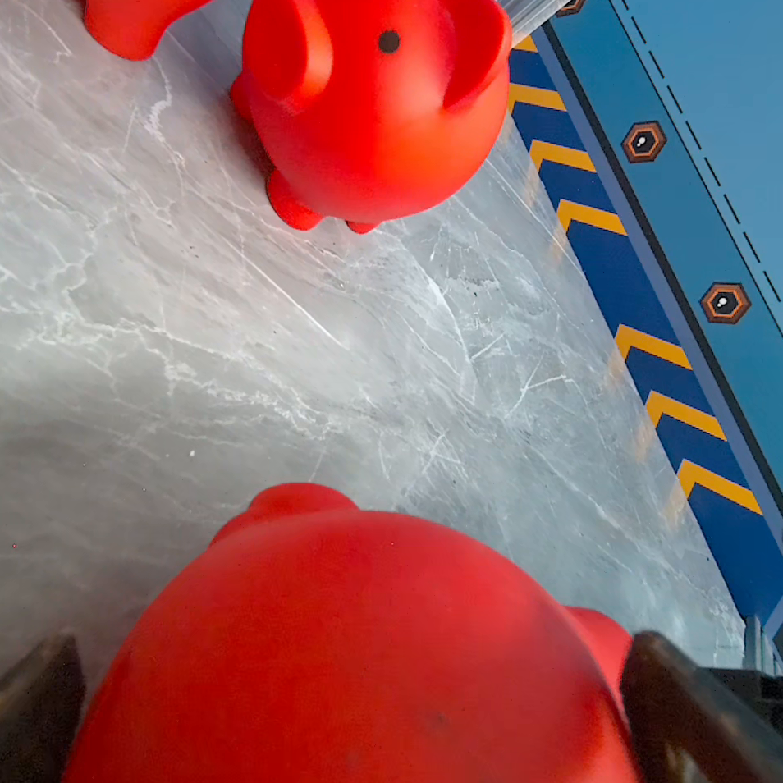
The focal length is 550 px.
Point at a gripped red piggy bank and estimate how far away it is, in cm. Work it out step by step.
Location: (369, 90)
Endpoints: (243, 115), (493, 1)
Size in the image = √((493 - 243)² + (115 - 1)²) = 275 px
Physical size ≈ 9.2 cm
Depth = focal length × physical size / size in the image = 550 × 9.2 / 275 = 18.4 cm
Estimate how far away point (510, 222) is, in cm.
44.0
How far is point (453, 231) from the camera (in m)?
0.345
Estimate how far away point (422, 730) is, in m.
0.067
